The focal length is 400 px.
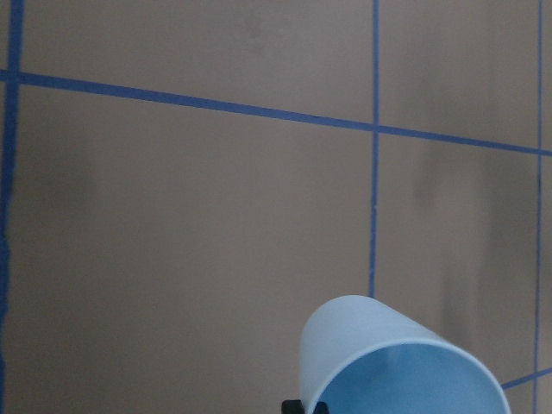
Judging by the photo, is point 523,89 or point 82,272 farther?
point 523,89

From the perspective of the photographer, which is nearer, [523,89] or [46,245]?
[46,245]

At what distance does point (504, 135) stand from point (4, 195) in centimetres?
70.1

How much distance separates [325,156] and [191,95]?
17.4 cm

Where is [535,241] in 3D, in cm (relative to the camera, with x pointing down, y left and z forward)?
(5.6, -45.8, 70.8)

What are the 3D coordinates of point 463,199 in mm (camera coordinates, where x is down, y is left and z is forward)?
(-15, -285, 612)

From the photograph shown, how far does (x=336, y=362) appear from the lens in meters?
0.17

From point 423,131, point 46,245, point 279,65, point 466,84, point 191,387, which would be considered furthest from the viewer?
point 466,84

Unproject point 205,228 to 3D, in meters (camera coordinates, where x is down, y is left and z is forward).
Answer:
(0.020, 0.073, 0.412)

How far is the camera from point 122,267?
372mm

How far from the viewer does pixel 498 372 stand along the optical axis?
651 mm

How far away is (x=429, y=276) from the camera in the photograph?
1.878ft

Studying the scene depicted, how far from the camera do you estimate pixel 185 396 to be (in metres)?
0.40

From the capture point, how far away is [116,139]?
0.37 metres

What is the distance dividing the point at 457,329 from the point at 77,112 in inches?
22.70

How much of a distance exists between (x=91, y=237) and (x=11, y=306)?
8.2cm

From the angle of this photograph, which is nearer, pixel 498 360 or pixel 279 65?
pixel 279 65

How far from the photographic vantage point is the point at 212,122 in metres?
0.42

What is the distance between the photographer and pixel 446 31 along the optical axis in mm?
597

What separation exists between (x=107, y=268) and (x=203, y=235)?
0.10 m

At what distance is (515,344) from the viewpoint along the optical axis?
67.6 centimetres

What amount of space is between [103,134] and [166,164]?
0.200 feet

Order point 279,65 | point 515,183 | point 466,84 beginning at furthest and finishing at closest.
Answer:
point 515,183 > point 466,84 > point 279,65
